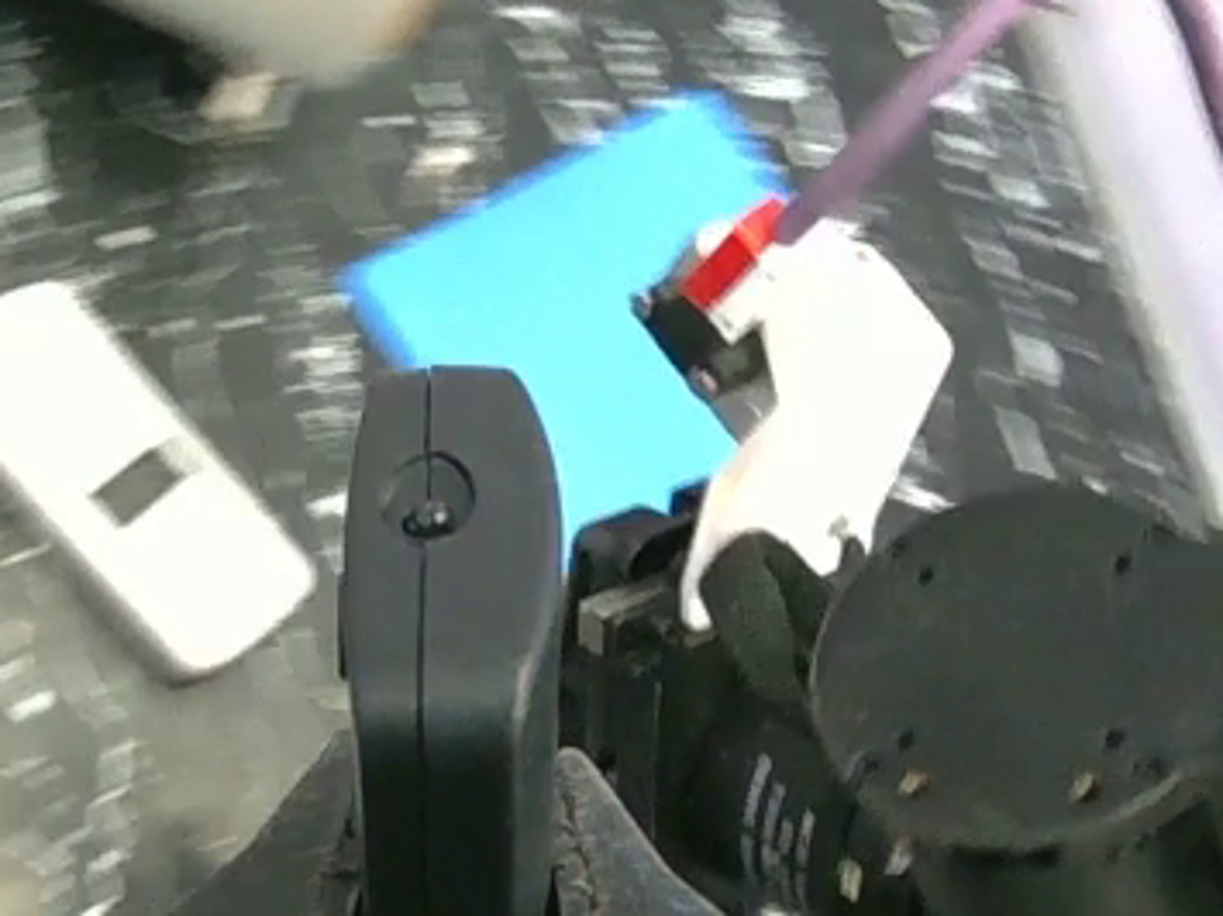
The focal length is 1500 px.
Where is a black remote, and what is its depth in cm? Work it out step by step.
Pixel: (456, 521)
Opposite edges: (363, 883), (549, 883)
Size in pixels = 549 - 363 = 186 px
Physical size ≈ 1.2 cm
Depth = focal length · physical size / size in pixels = 1500 · 1.2 / 186 = 9.7 cm
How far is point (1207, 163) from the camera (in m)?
0.89
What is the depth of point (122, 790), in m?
0.45
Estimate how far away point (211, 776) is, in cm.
46.5
